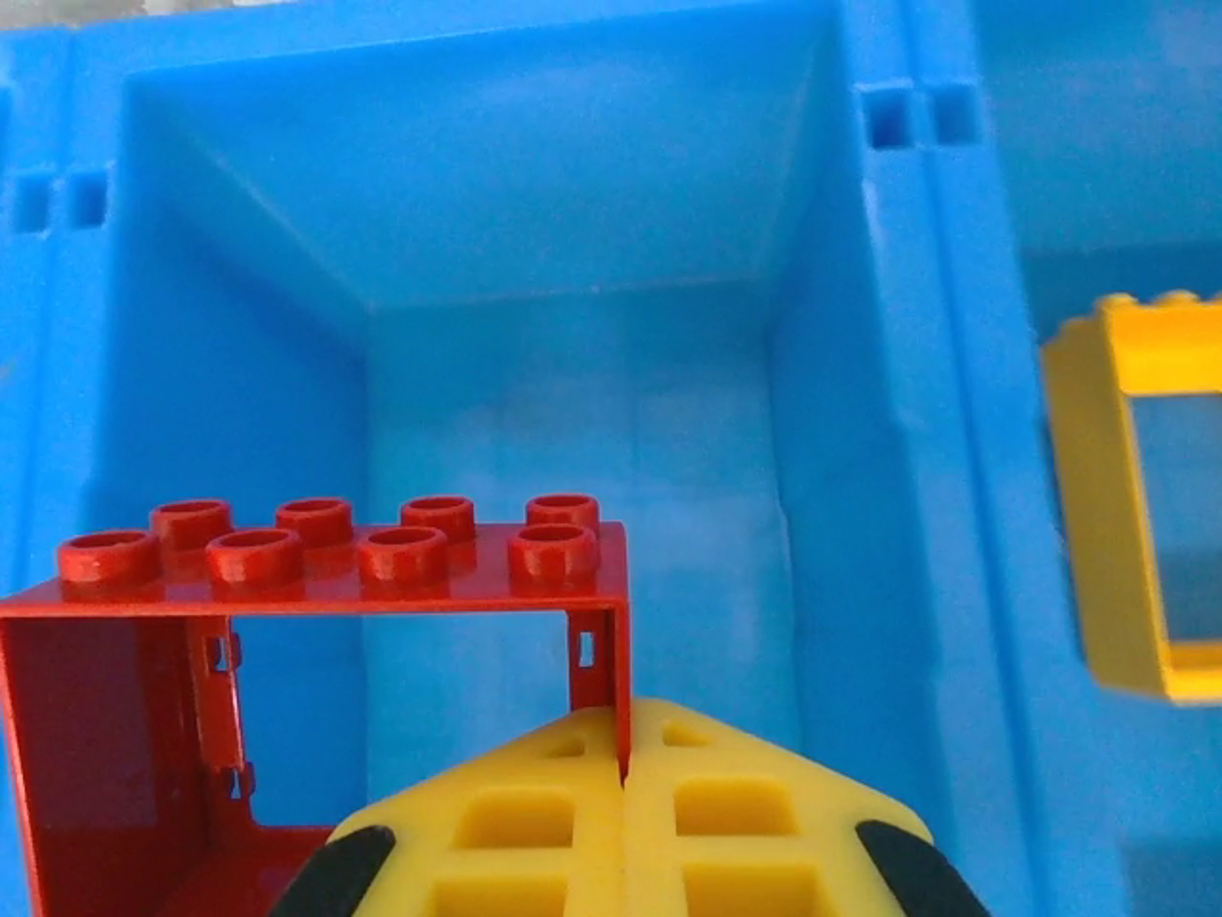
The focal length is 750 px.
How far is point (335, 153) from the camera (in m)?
0.156
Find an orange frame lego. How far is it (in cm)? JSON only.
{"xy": [1127, 497], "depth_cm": 19.0}
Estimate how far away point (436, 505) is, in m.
0.097
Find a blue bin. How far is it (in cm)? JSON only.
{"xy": [841, 383], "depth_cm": 14.6}
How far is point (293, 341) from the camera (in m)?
0.192
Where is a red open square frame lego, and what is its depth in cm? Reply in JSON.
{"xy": [316, 575], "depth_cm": 8.0}
